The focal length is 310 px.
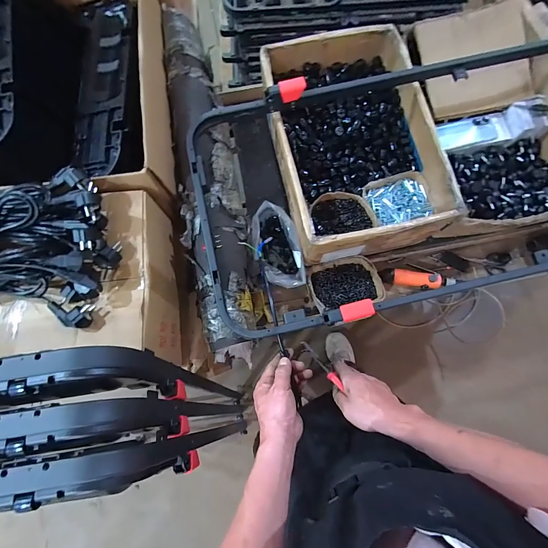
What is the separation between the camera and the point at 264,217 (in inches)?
32.30

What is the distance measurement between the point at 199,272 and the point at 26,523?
1466 millimetres

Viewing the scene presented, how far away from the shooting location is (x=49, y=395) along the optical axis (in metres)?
0.42

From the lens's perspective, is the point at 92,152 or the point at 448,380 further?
the point at 448,380

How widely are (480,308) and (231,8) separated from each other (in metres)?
1.70

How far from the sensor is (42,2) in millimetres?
662

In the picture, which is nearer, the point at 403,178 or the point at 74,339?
the point at 74,339

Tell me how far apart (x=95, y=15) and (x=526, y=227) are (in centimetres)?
118.4

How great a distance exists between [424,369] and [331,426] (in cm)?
90.5

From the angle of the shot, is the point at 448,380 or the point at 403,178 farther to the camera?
the point at 448,380

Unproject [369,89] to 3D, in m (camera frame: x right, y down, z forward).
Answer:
(0.249, -0.483, 0.801)

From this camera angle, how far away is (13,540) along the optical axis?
1.23 m

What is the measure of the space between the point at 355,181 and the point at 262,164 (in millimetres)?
271

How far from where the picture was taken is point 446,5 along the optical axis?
4.448 feet

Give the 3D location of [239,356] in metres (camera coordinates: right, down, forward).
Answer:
(-0.070, 0.163, 0.609)

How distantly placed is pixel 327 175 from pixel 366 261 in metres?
0.25

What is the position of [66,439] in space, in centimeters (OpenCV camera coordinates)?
(-26.7, 21.3, 39.4)

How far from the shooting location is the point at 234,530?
0.39 metres

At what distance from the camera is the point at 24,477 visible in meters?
0.37

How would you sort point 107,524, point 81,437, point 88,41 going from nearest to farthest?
point 81,437
point 88,41
point 107,524

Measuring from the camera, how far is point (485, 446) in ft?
1.28

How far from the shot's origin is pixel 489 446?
1.275 ft

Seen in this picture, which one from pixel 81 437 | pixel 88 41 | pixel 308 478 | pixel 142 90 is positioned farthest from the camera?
pixel 88 41
